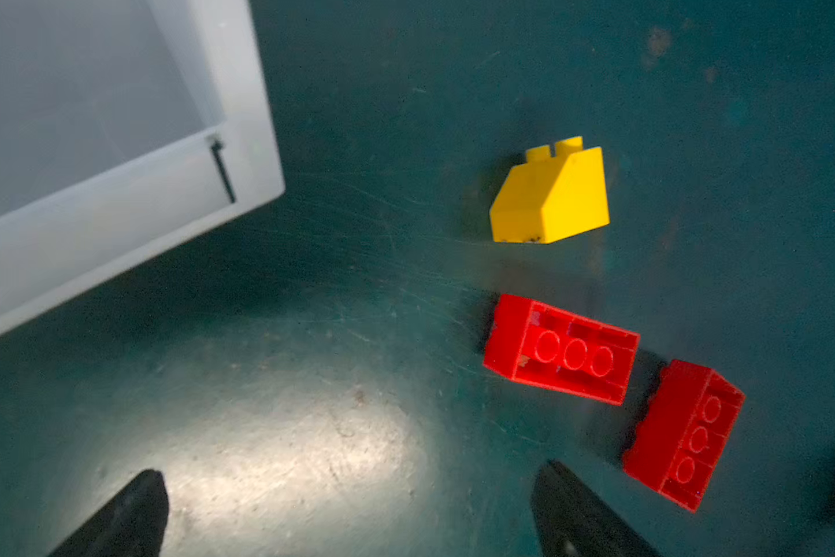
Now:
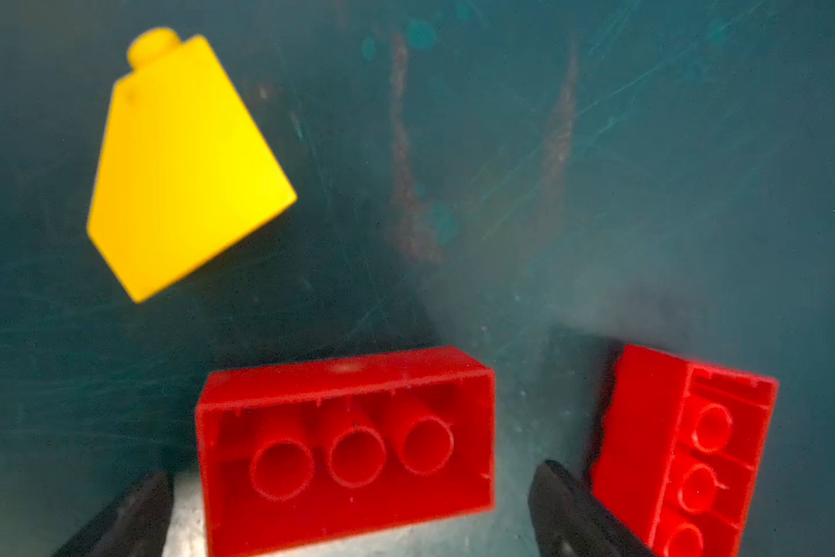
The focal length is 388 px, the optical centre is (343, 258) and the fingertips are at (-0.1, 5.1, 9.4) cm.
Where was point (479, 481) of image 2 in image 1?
[618, 388]
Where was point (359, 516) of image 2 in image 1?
[567, 383]
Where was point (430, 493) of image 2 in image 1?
[597, 385]
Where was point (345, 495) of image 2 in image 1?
[565, 371]
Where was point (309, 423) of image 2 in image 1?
[562, 330]
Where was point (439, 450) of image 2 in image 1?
[606, 366]
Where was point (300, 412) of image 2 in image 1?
[560, 323]
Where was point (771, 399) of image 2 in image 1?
[740, 403]
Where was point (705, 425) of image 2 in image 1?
[708, 407]
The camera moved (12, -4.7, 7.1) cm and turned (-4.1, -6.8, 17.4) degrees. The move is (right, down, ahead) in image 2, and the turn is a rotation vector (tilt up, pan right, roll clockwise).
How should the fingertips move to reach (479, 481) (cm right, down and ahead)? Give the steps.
Same point in image 1: (618, 388)
Lens distortion: small
Without the rotation = (618, 388) rotated by (4.1, 6.8, -17.4) degrees = (714, 268)
Disparity in x = 714 - 479 = 235 px
Pixels from centre = 714 - 343 = 371 px
Depth = (focal length * move right - pixels from centre * move ahead) / disparity = (388 * 12 - 371 * 7.1) / 235 = (4656 - 2634.1) / 235 = 2021.9 / 235 = 8.6 cm
Right of the camera ≈ 3.0 cm
Down from the camera ≈ 4.6 cm
Offset = (right, down, depth) - fingertips = (3.0, 4.6, 8.6) - (-0.1, 5.1, 9.4) = (3.1, -0.5, -0.8) cm
Is that point where the fingertips would close? maybe
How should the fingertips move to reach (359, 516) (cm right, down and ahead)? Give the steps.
Same point in image 1: (567, 383)
Lens distortion: small
Without the rotation = (567, 383) rotated by (4.1, 6.8, -17.4) degrees = (655, 278)
Disparity in x = 655 - 359 = 296 px
Pixels from centre = 655 - 343 = 312 px
Depth = (focal length * move right - pixels from centre * move ahead) / disparity = (388 * 12 - 312 * 7.1) / 296 = (4656 - 2215.2) / 296 = 2440.8 / 296 = 8.2 cm
Right of the camera ≈ 0.3 cm
Down from the camera ≈ 5.1 cm
Offset = (right, down, depth) - fingertips = (0.3, 5.1, 8.2) - (-0.1, 5.1, 9.4) = (0.4, 0.0, -1.2) cm
Is that point where the fingertips would close? yes
